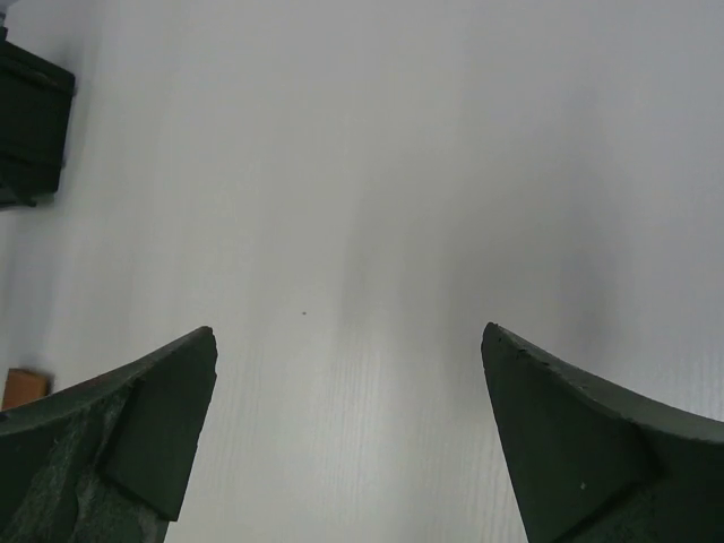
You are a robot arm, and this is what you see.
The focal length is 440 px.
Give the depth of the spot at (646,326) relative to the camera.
The camera sees the spot at (646,326) at a depth of 0.203m.
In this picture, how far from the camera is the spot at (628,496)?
Judging by eye, the spot at (628,496) is 0.071m from the camera.
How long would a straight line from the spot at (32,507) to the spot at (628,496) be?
The distance separating the spot at (32,507) and the spot at (628,496) is roughly 0.091m.
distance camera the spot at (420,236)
Judging by eye, the spot at (420,236) is 0.267m from the camera.
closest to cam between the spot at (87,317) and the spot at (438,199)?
Comparing how far the spot at (87,317) and the spot at (438,199) are from the camera, the nearer is the spot at (438,199).
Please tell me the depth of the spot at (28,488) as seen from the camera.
The estimated depth of the spot at (28,488) from the camera is 0.062m.
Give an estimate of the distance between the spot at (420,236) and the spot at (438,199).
The estimated distance from the spot at (438,199) to the spot at (420,236) is 0.025m.
